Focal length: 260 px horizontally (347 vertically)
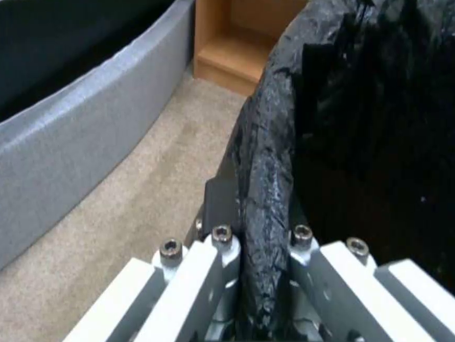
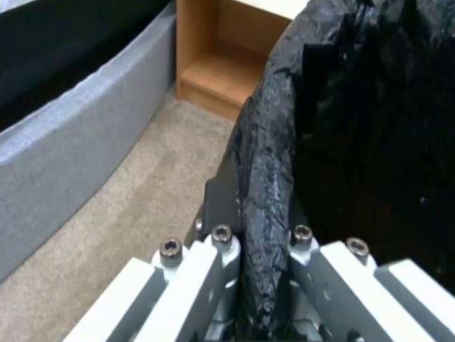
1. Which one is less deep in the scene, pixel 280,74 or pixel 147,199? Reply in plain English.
The nearer one is pixel 280,74.
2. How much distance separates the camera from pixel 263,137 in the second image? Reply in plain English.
Its depth is about 0.113 meters.
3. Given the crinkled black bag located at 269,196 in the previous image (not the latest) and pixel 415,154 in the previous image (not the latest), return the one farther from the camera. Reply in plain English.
Pixel 415,154 in the previous image (not the latest), by depth.
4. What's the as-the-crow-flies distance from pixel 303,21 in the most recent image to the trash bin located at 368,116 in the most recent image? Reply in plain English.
Around 0.080 meters.
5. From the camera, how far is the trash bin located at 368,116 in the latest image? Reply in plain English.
Roughly 0.185 meters from the viewpoint.
